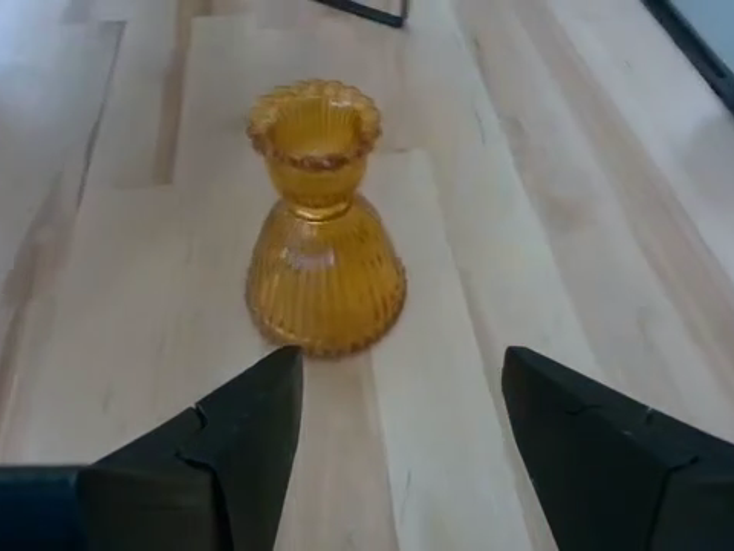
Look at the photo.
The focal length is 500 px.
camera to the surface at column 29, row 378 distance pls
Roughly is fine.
From where the picture was taken, the surface at column 29, row 378 is about 189 mm away.
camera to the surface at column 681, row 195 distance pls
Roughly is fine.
From where the picture was taken, the surface at column 681, row 195 is about 256 mm away.
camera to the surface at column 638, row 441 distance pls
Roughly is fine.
From where the picture was taken, the surface at column 638, row 441 is about 64 mm away.
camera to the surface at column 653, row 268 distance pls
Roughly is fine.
From where the picture was taken, the surface at column 653, row 268 is about 230 mm away.
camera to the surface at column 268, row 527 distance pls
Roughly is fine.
From where the picture was taken, the surface at column 268, row 527 is about 80 mm away.
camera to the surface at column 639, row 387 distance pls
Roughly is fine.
From where the picture was taken, the surface at column 639, row 387 is about 197 mm away.
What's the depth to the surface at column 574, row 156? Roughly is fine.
Judging by eye, the surface at column 574, row 156 is 268 mm from the camera.
